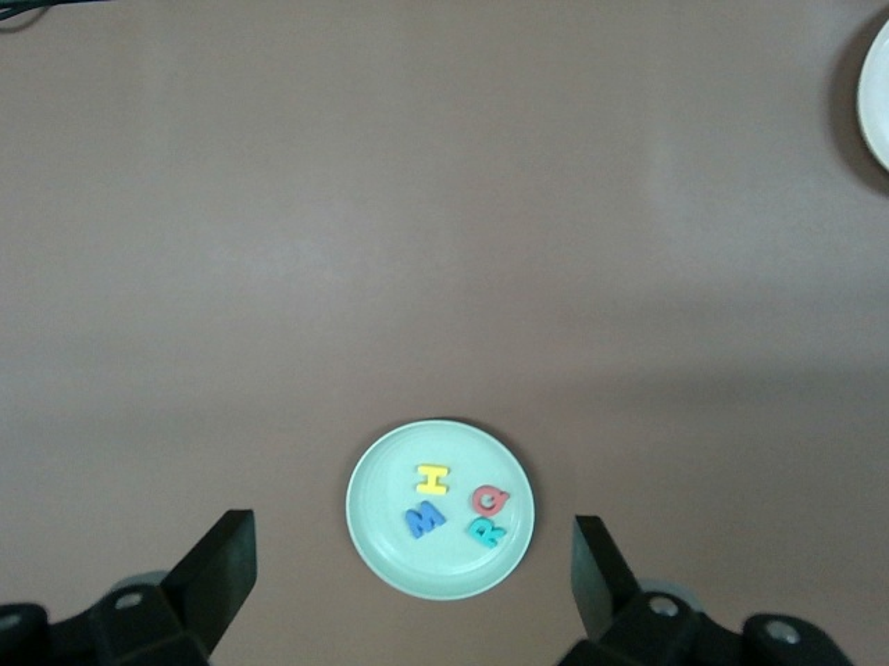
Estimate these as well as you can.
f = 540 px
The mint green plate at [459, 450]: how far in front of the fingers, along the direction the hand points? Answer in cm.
40.7
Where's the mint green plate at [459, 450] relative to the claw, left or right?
right
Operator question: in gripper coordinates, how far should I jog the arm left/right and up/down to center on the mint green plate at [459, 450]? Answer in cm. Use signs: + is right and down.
2.1, 9.3
